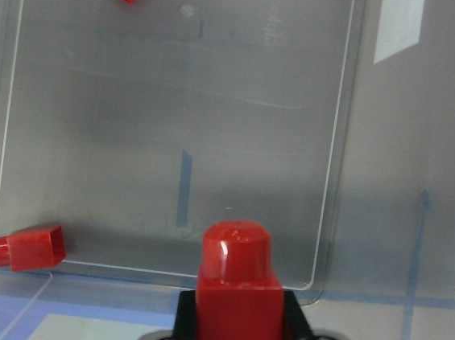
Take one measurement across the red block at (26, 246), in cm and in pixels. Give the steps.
Physical size: about 3.4 cm
Edges: (24, 229), (29, 269)
Size in pixels = sqrt((29 - 24)^2 + (269 - 229)^2) = 40 px
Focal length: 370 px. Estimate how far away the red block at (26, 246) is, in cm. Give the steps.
Distance from the camera = focal length * physical size / size in pixels = 370 * 3.4 / 40 = 31.4 cm
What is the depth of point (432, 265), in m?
0.374
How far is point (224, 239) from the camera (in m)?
0.142
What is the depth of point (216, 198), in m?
0.356
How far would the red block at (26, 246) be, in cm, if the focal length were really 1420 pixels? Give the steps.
Distance from the camera = focal length * physical size / size in pixels = 1420 * 3.4 / 40 = 120.7 cm
